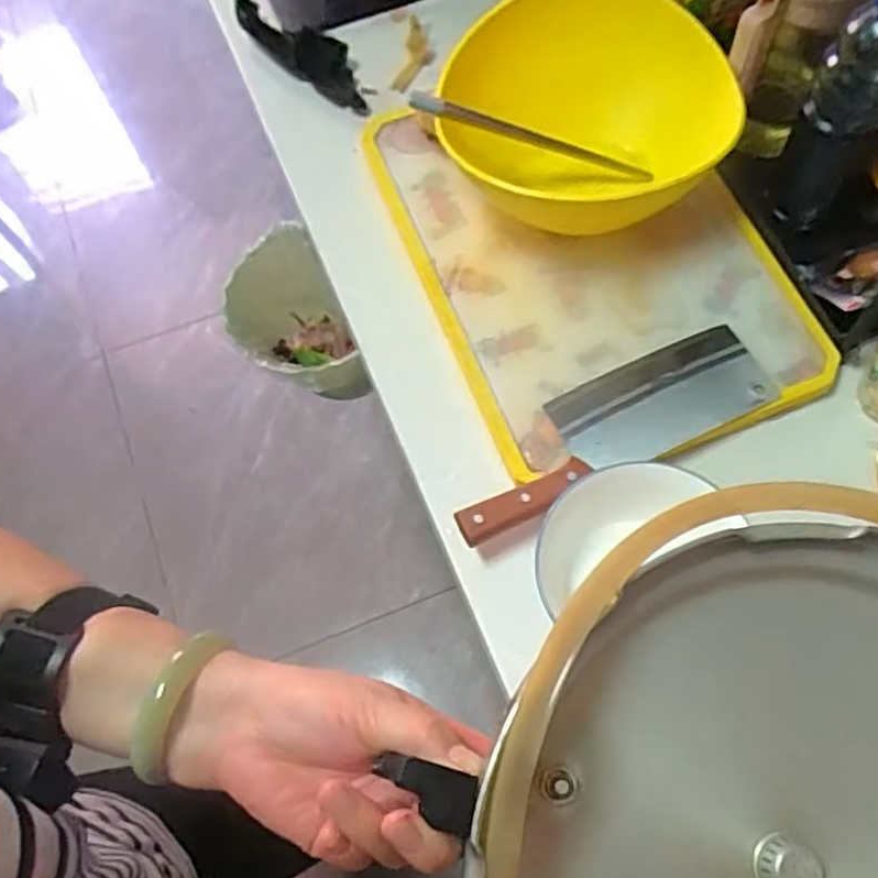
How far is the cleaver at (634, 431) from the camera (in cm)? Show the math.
Edges: (455, 516), (764, 371)
Actual span ~ 28.0 cm
Span in the image = sqrt((764 - 455)**2 + (516 - 371)**2) = 341 px
Focal length ~ 720 px
Depth = focal length * actual span / span in the image = 720 * 28.0 / 341 = 59.1 cm
